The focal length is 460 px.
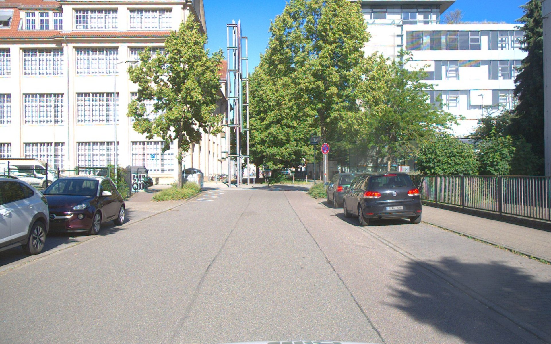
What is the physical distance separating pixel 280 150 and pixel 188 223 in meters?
35.0

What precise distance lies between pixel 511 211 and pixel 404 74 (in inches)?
1468

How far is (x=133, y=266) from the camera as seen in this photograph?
7.82 m

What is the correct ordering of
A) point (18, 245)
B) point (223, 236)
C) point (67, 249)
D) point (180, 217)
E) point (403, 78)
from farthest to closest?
1. point (403, 78)
2. point (180, 217)
3. point (223, 236)
4. point (67, 249)
5. point (18, 245)

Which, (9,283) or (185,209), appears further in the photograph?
(185,209)

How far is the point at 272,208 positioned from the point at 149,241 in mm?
9363

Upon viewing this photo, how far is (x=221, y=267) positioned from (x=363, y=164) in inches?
1811

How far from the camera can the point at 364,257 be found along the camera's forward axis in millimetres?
8427

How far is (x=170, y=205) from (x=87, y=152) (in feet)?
111

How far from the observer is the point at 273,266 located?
7.52 meters

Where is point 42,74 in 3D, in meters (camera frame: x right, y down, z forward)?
(-26.85, -10.16, 52.39)

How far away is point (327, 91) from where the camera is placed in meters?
29.0

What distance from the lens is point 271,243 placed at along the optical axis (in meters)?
10.0

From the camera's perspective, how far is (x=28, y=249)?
905 cm

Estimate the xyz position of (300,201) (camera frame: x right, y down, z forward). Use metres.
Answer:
(1.04, 1.60, 24.14)

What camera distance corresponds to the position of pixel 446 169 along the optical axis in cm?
1863

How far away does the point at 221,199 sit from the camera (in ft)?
88.5

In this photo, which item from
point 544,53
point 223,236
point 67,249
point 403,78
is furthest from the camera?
point 403,78

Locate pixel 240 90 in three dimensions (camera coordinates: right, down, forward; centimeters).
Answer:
(-399, -757, 4659)

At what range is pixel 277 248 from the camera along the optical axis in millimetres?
9447

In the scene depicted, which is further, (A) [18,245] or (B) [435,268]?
(A) [18,245]

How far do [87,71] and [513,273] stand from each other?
5325 cm

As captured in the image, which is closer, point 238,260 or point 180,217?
point 238,260
